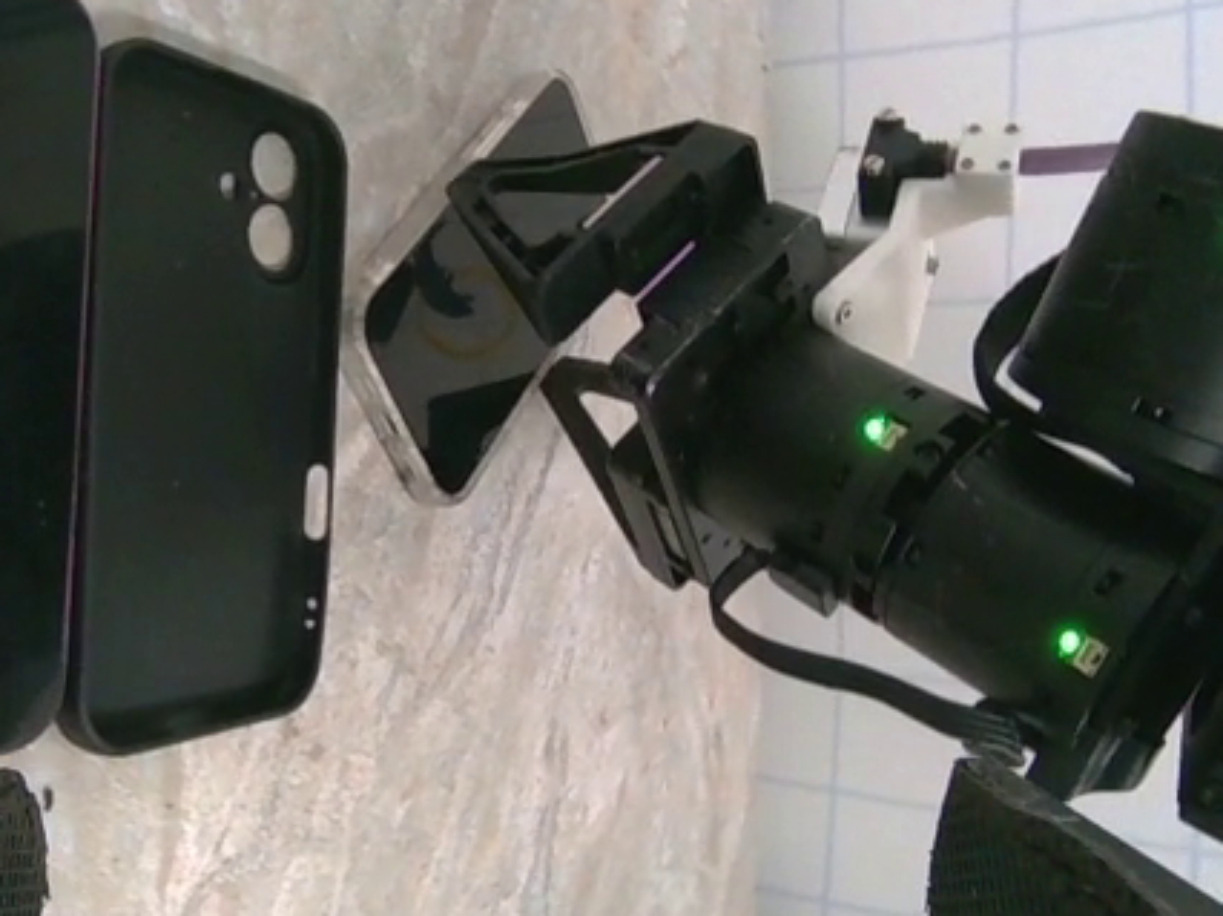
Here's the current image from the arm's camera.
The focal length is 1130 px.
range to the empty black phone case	258 millimeters
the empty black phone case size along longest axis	152 millimeters
